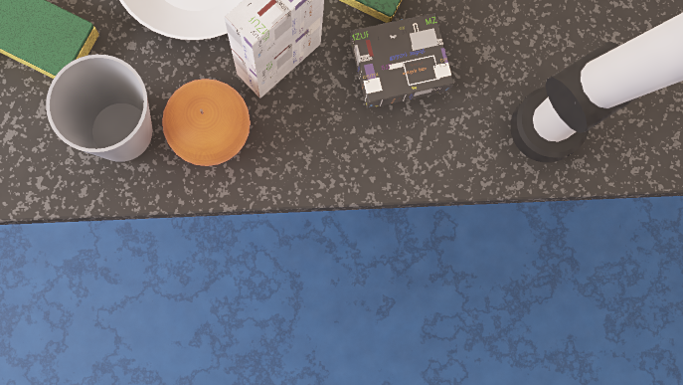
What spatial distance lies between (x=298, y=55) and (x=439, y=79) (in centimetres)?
14.3

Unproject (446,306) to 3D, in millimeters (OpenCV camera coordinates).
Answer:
(207, 225, 1796)

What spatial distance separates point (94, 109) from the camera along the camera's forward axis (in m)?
0.90

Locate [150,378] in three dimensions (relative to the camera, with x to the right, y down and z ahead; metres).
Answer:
(-0.369, 0.360, 1.747)

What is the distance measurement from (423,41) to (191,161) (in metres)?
0.26

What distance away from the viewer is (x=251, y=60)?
80.4cm

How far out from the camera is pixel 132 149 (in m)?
0.85

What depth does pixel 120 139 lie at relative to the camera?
2.966 ft

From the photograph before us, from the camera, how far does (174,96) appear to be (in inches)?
33.58

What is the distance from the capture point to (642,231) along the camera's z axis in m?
1.84

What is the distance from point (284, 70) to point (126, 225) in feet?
3.21

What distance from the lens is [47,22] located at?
2.926ft

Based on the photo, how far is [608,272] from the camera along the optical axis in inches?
71.75
